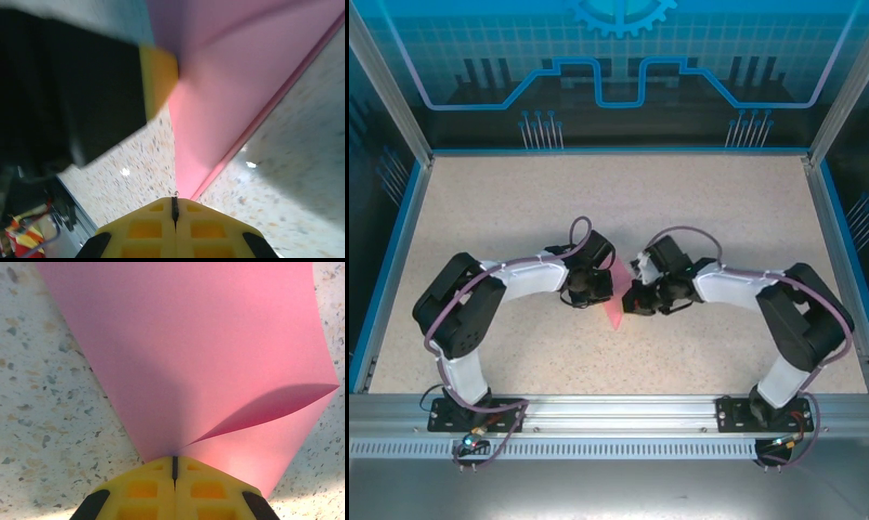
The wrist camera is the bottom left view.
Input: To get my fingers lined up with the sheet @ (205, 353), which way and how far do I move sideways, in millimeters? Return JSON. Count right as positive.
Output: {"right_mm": 11}
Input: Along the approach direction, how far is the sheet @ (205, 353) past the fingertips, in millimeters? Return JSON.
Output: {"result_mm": 12}
